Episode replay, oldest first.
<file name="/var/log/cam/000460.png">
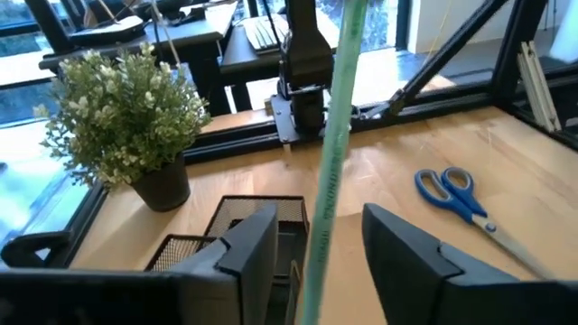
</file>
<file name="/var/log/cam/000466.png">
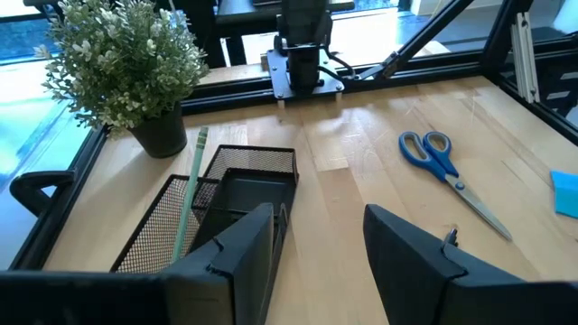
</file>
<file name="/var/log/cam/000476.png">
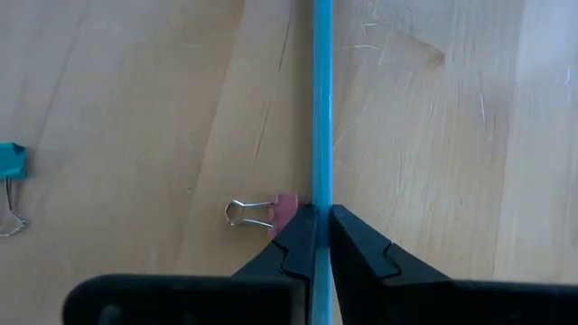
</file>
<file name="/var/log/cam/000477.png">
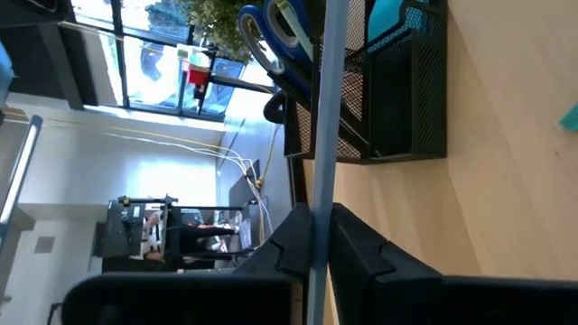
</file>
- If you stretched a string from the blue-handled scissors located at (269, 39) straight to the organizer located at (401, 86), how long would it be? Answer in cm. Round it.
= 13
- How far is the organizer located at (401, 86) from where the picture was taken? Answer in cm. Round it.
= 28
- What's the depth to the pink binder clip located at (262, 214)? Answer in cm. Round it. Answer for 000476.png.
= 10
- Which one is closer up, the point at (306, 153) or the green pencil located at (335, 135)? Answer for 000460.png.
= green pencil located at (335, 135)
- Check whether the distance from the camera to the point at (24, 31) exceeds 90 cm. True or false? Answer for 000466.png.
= True
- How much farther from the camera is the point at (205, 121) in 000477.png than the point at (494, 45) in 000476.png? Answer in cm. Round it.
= 489
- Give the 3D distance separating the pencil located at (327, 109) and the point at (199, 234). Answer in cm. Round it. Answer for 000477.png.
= 314
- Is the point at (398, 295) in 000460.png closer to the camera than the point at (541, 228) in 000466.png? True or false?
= True
